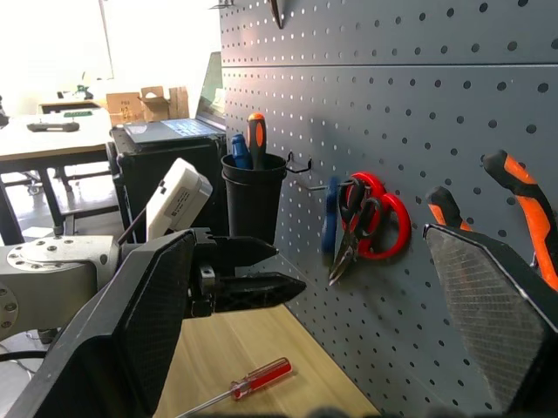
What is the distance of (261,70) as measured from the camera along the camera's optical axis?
1.706 ft

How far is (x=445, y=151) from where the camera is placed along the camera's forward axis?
0.265 m

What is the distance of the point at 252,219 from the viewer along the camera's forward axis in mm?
449

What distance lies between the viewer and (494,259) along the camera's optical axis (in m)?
0.075

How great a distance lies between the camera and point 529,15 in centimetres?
20.1

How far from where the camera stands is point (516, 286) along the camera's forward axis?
6.7cm

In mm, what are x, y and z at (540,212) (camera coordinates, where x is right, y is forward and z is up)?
(152, 196, 0)

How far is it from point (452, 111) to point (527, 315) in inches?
9.00

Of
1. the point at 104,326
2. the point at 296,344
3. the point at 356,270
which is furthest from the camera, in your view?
the point at 296,344

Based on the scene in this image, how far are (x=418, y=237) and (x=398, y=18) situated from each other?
0.187 metres

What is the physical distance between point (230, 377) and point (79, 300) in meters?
0.273

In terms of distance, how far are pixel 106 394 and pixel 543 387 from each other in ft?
0.266

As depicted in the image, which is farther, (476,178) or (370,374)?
(370,374)

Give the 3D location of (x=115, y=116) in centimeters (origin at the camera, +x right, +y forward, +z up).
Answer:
(-62.2, 130.6, 36.7)

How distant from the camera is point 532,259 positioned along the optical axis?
0.717ft

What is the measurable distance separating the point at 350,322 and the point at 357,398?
0.300ft

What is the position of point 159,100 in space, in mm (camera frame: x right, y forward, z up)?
(-427, 1232, 402)

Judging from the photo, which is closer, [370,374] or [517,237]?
[517,237]

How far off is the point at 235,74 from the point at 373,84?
36.0 cm

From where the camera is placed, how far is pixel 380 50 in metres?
0.304

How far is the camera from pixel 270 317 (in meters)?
0.555

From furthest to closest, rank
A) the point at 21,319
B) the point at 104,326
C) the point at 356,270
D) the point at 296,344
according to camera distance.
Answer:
the point at 296,344, the point at 356,270, the point at 21,319, the point at 104,326

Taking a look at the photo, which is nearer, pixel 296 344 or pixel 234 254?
pixel 234 254
